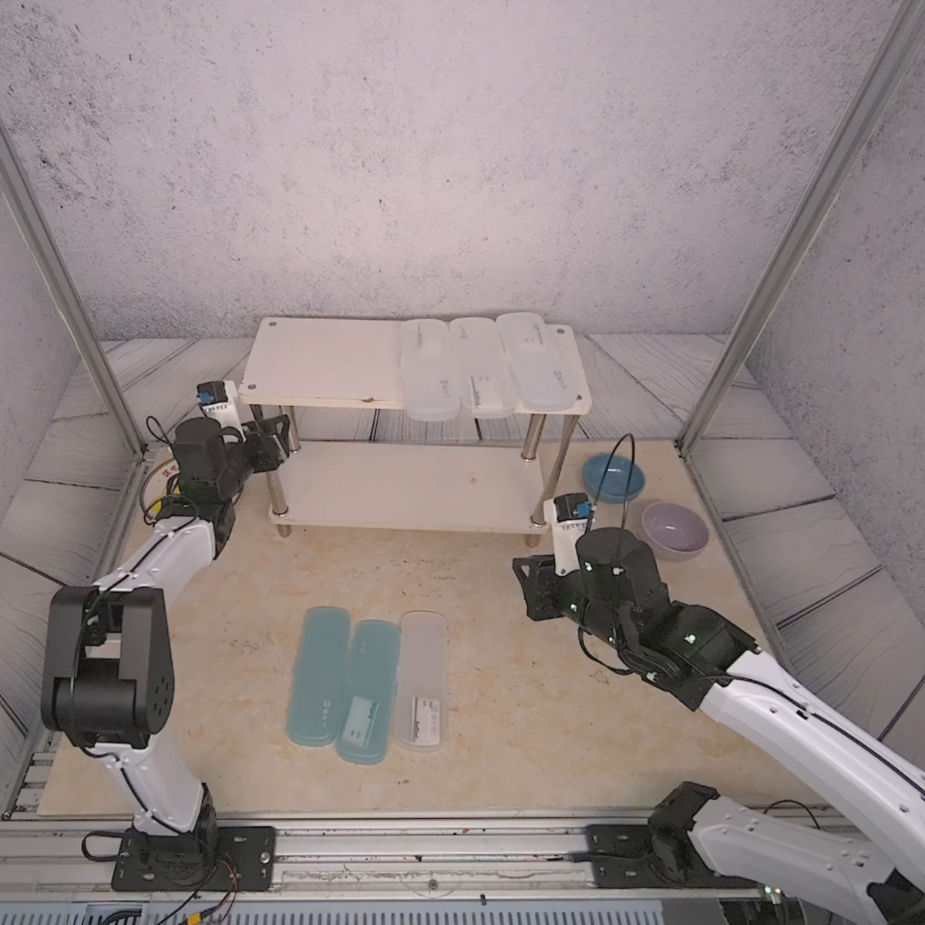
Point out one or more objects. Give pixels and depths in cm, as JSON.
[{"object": "white two-tier shelf", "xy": [341, 440], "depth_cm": 127.6}, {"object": "teal pencil case", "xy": [317, 687], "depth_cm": 89.0}, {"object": "purple ceramic bowl", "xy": [671, 531], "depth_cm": 105.3}, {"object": "aluminium base rail", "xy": [444, 863], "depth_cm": 75.6}, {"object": "blue ceramic bowl", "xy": [609, 478], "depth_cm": 113.2}]
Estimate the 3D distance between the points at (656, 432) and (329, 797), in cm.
97.6
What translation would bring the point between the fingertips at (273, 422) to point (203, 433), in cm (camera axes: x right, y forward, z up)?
-4.9, -20.1, -3.5
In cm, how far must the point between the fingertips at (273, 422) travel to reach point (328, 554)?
27.8
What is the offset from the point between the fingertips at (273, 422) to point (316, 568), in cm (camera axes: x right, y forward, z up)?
5.4, 12.7, -24.8
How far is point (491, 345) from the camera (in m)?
0.873
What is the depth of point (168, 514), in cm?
69.6
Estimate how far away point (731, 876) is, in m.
0.604
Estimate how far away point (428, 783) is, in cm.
81.4
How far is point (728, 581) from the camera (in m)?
1.024
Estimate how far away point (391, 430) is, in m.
1.254
